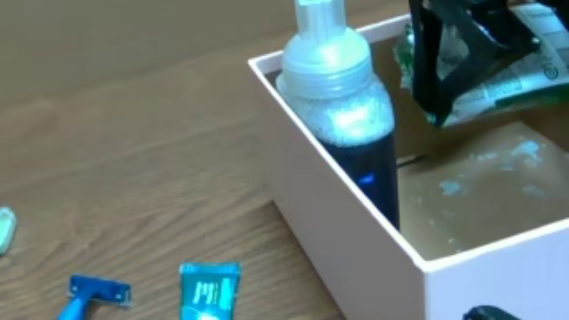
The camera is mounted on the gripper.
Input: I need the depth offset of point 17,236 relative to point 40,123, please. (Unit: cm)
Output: -14.2
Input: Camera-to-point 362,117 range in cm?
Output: 27.8
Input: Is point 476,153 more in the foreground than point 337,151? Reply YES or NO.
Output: NO
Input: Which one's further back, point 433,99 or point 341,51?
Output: point 433,99
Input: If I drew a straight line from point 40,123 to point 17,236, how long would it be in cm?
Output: 17.5
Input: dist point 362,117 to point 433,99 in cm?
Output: 5.8
